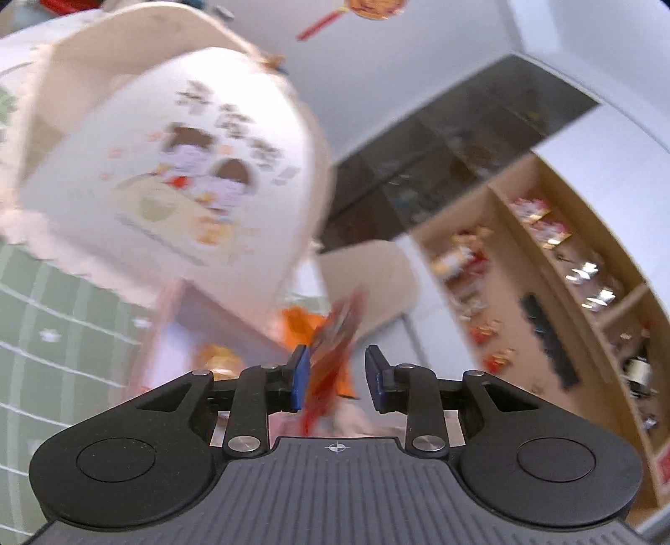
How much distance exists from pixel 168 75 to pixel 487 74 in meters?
2.14

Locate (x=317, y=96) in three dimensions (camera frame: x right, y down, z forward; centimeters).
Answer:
(-11.0, -109.6, 167.0)

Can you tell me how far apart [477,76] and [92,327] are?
7.621 feet

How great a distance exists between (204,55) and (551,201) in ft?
5.36

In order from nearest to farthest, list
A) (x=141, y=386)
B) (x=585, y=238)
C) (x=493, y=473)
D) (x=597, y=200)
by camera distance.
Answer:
(x=493, y=473), (x=141, y=386), (x=597, y=200), (x=585, y=238)

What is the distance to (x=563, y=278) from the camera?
99.8 cm

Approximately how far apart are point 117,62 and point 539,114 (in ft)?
6.26

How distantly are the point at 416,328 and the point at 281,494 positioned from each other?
128.8 centimetres

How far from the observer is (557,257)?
46.93 inches

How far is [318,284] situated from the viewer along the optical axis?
0.73 meters

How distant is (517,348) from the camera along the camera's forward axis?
1.23 meters

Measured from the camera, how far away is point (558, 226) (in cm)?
124.1

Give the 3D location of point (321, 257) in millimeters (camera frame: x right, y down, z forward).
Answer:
(-66, -94, 1467)

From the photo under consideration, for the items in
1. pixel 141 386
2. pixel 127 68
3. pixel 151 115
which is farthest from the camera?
pixel 127 68

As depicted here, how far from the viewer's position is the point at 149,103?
0.790 ft

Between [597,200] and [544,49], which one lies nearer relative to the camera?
[597,200]

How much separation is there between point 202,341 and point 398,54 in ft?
6.32

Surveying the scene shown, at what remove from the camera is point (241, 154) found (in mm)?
334

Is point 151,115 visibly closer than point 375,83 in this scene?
Yes

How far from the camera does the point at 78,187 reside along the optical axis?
226 millimetres

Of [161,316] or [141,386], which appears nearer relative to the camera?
[141,386]

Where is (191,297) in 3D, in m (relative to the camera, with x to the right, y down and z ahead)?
(-0.148, 0.020, 0.297)

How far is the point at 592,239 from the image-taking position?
107.8cm
